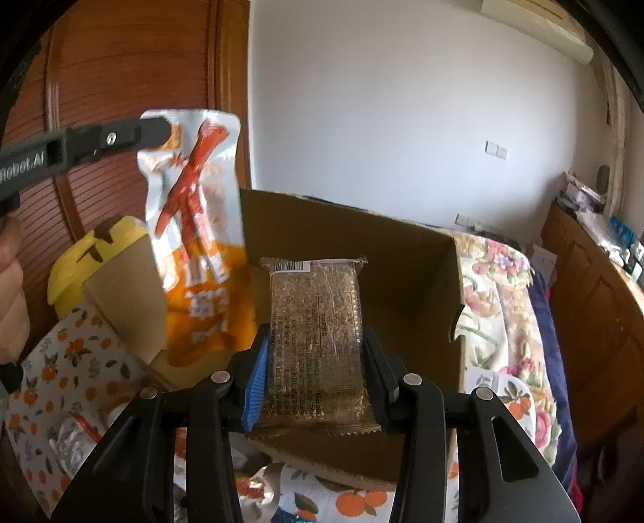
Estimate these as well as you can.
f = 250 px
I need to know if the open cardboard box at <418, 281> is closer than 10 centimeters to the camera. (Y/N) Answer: N
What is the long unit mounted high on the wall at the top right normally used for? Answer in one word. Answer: Cooling
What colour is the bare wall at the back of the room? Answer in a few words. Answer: Plain white
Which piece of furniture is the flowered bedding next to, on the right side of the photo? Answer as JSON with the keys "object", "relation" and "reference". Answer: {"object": "flowered bedding", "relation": "next to", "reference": "wooden cabinet"}
